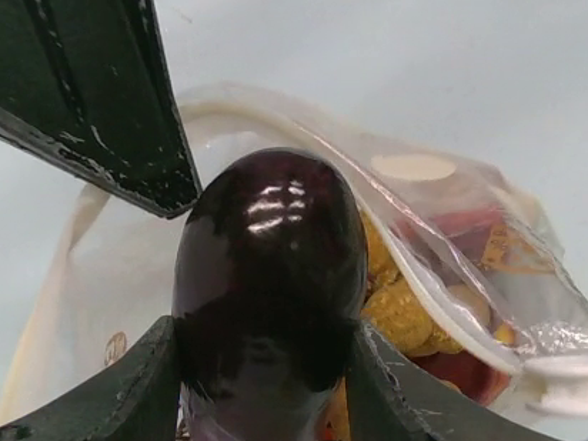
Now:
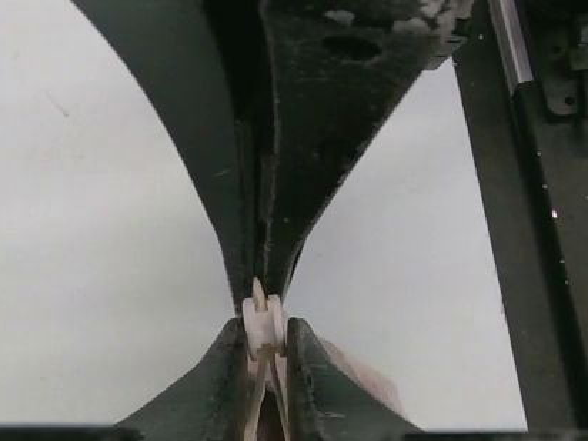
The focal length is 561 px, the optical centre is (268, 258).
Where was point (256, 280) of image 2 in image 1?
moved
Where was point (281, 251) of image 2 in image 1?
moved
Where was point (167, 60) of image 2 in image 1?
moved
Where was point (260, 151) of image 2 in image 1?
moved
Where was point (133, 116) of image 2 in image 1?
[250, 6]
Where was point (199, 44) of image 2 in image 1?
moved
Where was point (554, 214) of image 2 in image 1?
out of view
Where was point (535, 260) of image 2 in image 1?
out of view
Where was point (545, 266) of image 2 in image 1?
out of view
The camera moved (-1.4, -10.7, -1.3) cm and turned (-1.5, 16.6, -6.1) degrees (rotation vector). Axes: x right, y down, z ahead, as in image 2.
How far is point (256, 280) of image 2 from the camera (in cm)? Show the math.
Same point in image 1: it moved, so can't triangulate
Depth by eye ~ 14.3 cm
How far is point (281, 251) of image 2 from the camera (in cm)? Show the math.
Same point in image 1: it moved, so can't triangulate
Depth by eye ~ 13.2 cm
